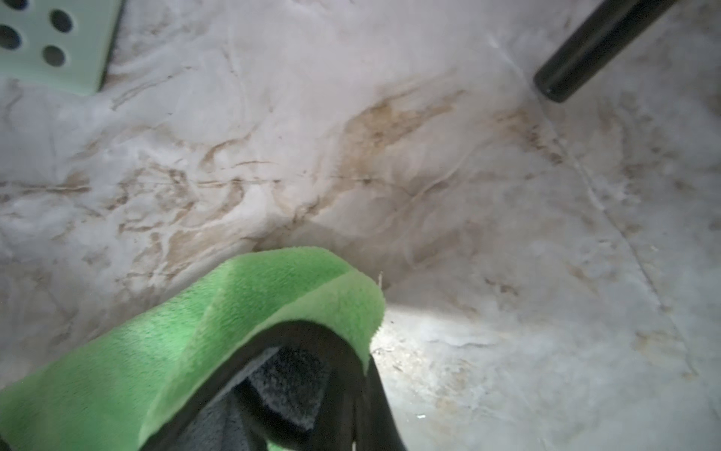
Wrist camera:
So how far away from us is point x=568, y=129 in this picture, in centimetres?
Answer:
The depth is 10.8 centimetres.
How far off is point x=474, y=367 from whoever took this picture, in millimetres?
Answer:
Looks like 125 millimetres.
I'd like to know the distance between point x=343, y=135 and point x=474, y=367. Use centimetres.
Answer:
Around 12.4 centimetres, point to point.
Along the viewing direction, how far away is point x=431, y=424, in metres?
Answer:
It's about 0.132 metres away.
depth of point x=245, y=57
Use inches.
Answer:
I'd say 5.0 inches.
